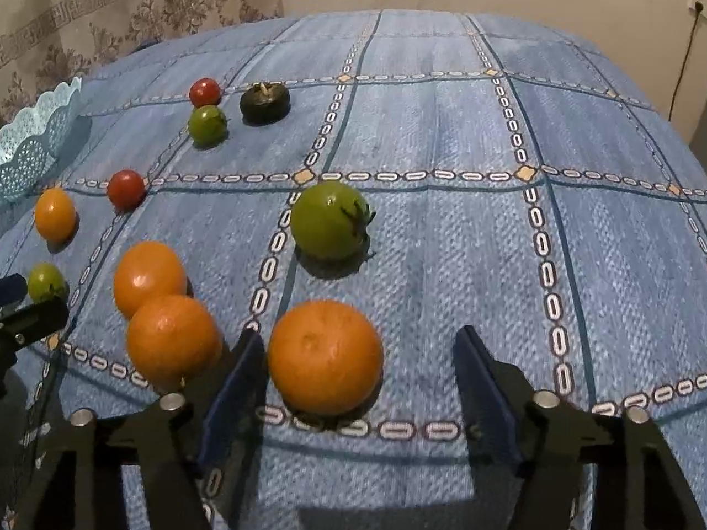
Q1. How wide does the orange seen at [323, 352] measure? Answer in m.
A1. 0.036 meters

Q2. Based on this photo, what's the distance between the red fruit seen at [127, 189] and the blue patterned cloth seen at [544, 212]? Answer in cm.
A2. 24.2 centimeters

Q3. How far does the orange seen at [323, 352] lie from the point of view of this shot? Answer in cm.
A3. 9.6 centimeters

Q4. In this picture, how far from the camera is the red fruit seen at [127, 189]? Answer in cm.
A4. 18.0 centimeters

